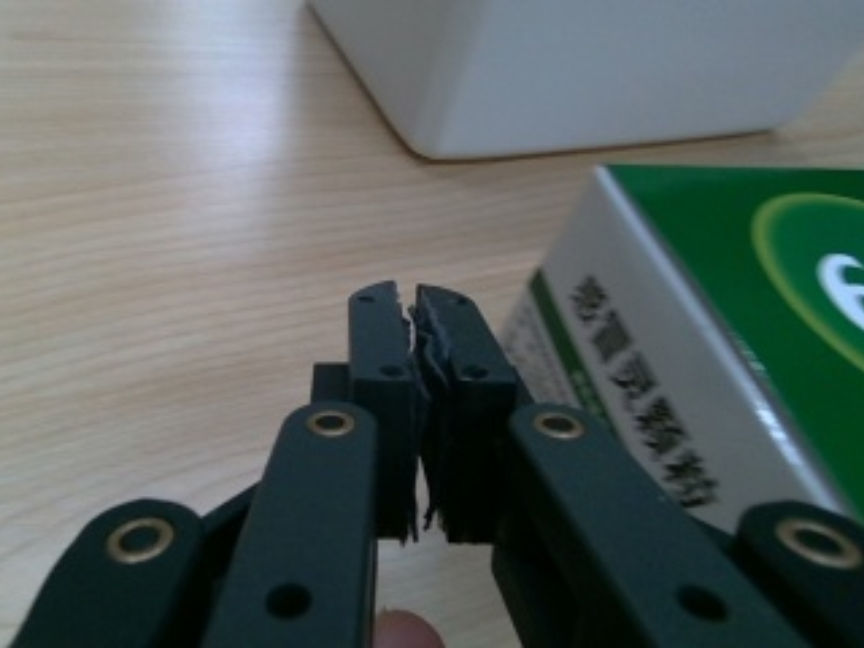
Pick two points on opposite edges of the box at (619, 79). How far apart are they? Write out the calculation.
Actual span ≈ 21.3 cm
Edges: (363, 79), (830, 79)
Span in the image = 830 − 363 = 467 px
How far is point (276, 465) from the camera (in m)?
0.07
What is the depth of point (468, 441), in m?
0.08
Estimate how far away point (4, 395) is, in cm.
14.4
